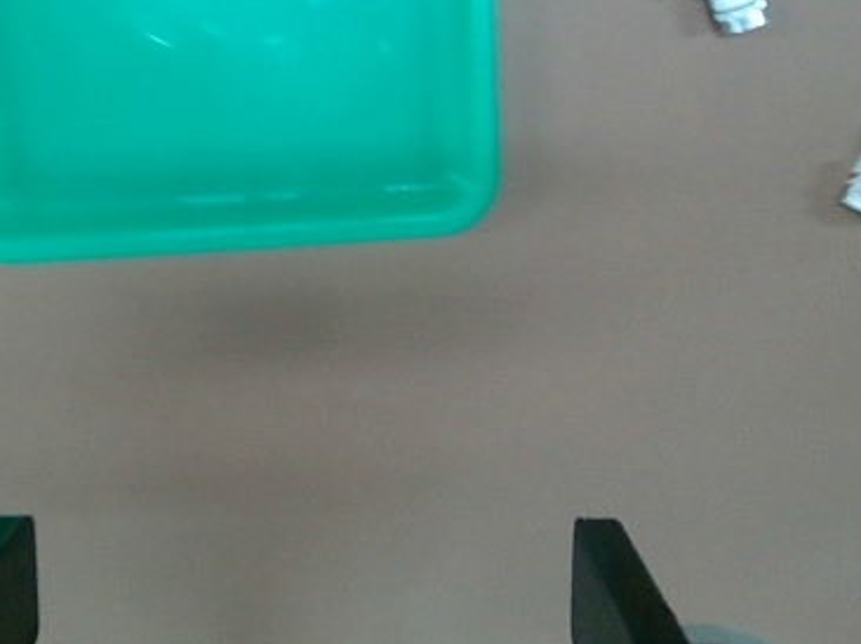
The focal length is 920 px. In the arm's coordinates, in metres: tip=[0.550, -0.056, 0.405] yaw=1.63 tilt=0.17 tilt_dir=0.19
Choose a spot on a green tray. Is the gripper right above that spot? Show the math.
Green tray: pixel (203, 29)
Spot straight below the gripper: (331, 124)
Offset right in the picture ≈ -0.075 m
Offset up in the picture ≈ 0.060 m
Picture right, in the arm's axes = (cos(yaw), sin(yaw)) = (cos(1.63), sin(1.63)) = (-0.059, 0.998)
Picture up, in the arm's axes = (-sin(yaw), cos(yaw)) = (-0.998, -0.059)
Move = offset right × picture right + offset up × picture up = -0.075 × (-0.059, 0.998) + 0.060 × (-0.998, -0.059) = (-0.055, -0.078) m
New position = tip + move = (0.550, -0.056) + (-0.055, -0.078) = (0.495, -0.134) m
Distance to move = √((-0.055)² + (-0.078)²) = 0.095 m
Lined up (within 0.02 m)? 0.095 ≥ 0.02, so no
